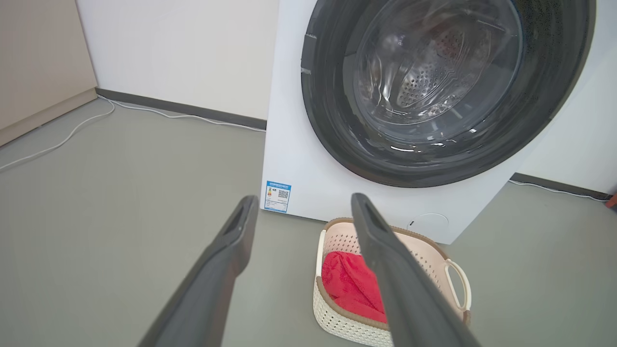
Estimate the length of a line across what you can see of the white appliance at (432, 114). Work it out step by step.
Physical size ≈ 55.8 cm
Edges: (270, 99), (547, 125)
Size in the image = √((547 - 270)² + (125 - 99)²) = 278 px
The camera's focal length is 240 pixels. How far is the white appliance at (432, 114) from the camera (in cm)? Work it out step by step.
Depth = focal length × physical size / size in the image = 240 × 55.8 / 278 = 48.2 cm
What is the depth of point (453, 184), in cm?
60.1
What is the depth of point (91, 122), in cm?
100.6
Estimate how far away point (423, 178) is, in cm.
55.6
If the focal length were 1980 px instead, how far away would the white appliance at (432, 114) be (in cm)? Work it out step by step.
Depth = focal length × physical size / size in the image = 1980 × 55.8 / 278 = 397.4 cm
